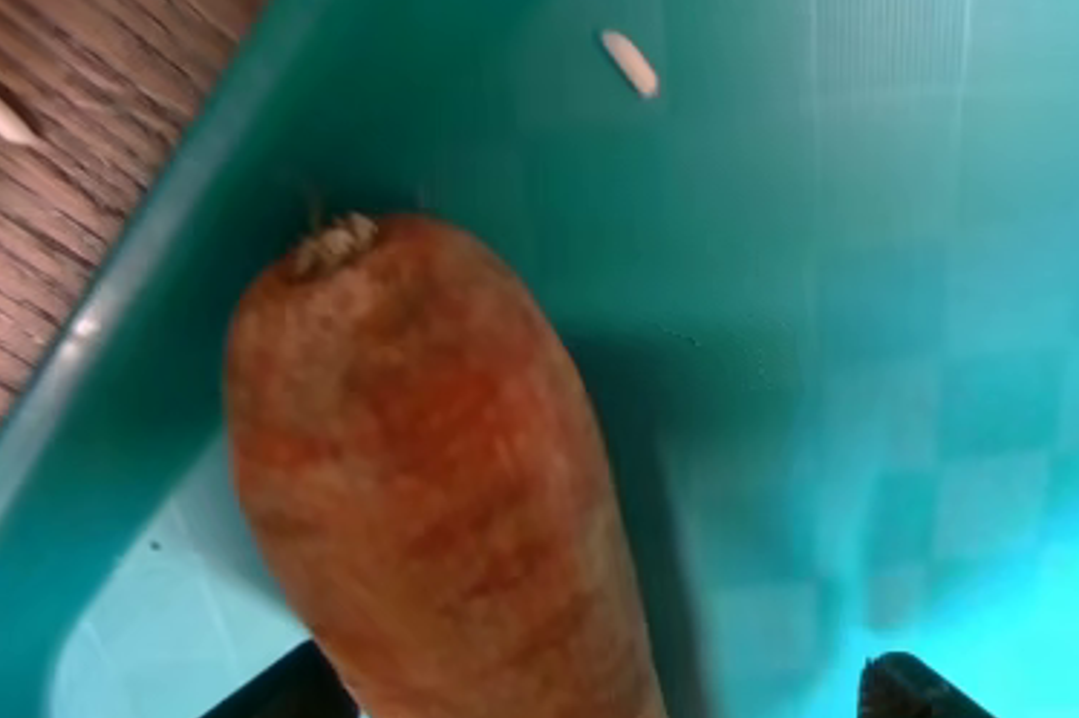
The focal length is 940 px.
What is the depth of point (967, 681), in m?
0.112
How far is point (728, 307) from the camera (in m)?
0.087
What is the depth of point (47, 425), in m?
0.081
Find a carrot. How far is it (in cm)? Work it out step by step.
Position in the image: (425, 488)
Edges: (295, 611), (617, 519)
Span in the image = √((617 − 295)² + (611 − 519)²) = 335 px
True span ≈ 2.4 cm
Depth = focal length × true span ÷ span in the image = 940 × 2.4 ÷ 335 = 6.7 cm
